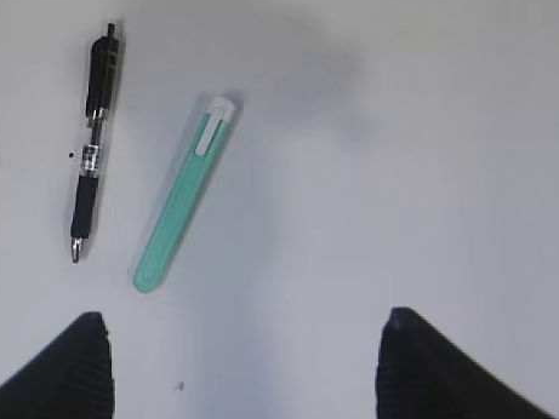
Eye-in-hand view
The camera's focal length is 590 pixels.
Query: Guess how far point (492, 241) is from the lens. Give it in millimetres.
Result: It's 351 mm away.
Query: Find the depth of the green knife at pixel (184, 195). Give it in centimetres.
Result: The green knife at pixel (184, 195) sits about 35.3 cm away.
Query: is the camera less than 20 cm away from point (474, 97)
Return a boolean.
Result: False
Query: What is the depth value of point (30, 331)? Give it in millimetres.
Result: Depth: 372 mm.
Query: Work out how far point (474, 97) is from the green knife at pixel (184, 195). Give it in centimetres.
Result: About 17.8 cm.
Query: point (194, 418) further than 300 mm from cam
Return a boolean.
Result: True
